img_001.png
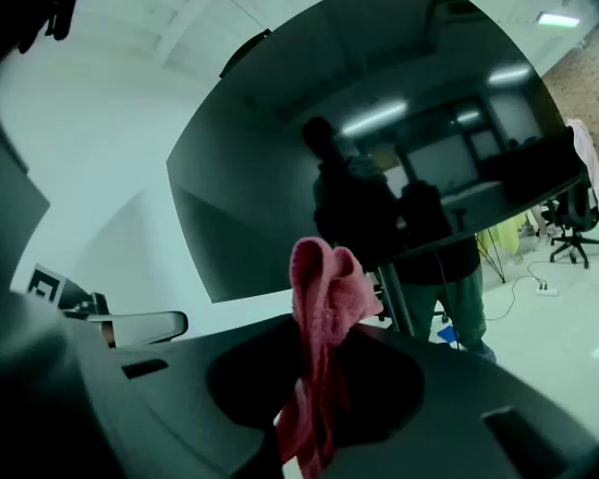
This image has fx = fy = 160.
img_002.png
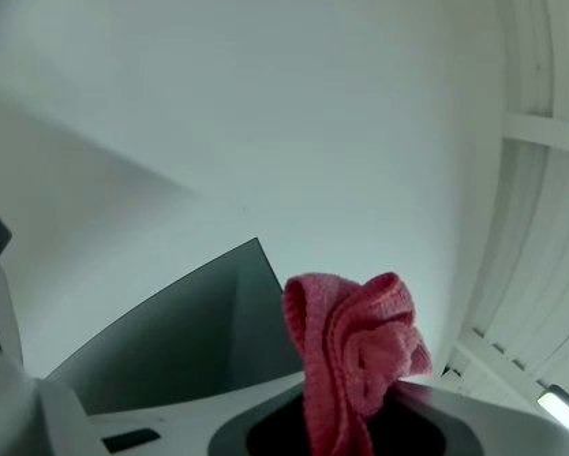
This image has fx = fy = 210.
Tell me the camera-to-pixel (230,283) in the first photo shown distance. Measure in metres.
0.552 m
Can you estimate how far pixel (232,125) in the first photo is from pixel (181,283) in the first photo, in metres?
0.675 m
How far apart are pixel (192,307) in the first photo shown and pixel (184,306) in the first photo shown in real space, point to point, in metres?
0.036 m
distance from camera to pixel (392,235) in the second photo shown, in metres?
0.555 m
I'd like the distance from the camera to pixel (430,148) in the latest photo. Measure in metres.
0.491 m
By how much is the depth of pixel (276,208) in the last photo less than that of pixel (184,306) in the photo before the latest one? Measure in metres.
0.198 m
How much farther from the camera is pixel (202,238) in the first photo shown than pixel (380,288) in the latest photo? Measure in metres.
0.494 m
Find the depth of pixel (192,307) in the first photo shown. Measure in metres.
0.667 m
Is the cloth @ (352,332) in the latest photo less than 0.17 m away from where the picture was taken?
yes
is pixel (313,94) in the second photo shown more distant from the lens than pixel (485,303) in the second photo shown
no
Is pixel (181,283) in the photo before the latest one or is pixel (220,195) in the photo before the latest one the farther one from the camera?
pixel (181,283) in the photo before the latest one
